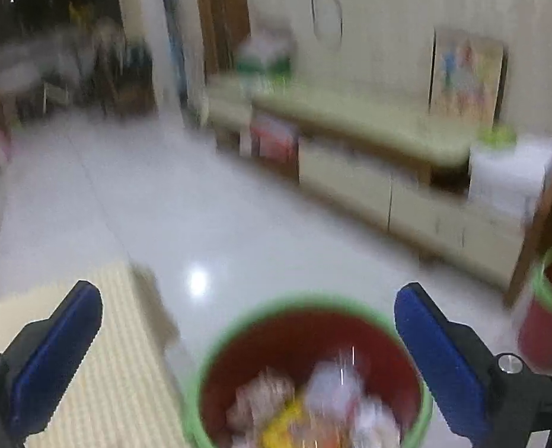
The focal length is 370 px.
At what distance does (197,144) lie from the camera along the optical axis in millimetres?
2324

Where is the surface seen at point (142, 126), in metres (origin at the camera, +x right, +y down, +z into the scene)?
(-1.122, -0.807, 2.831)

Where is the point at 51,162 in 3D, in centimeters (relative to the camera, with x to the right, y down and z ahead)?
(-167.8, -42.9, 233.7)

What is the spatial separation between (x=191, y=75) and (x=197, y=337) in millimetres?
2593

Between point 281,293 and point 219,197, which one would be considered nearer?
point 281,293

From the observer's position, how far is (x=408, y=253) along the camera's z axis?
4.071 feet

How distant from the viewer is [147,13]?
263.8 centimetres

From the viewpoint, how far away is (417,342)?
0.101m

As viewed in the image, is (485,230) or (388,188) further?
(388,188)

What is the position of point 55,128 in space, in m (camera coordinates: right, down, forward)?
(-2.294, -0.957, 3.200)

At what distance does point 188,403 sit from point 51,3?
4657mm

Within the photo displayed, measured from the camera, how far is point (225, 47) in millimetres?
2322

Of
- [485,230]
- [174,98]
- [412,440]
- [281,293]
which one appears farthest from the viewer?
[174,98]

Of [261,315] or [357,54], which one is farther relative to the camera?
[357,54]

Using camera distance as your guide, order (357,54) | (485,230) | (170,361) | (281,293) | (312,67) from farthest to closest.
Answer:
(312,67), (357,54), (281,293), (485,230), (170,361)

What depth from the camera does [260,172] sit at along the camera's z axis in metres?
1.885

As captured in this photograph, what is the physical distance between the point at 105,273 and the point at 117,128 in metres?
2.712

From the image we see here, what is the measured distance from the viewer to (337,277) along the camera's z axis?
117.4cm

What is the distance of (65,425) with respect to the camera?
31.2 cm

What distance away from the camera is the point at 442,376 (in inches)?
3.33

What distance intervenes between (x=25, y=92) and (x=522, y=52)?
15.629 ft

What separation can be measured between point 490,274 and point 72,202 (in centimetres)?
193.2

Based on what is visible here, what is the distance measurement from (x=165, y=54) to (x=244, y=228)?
227.8cm
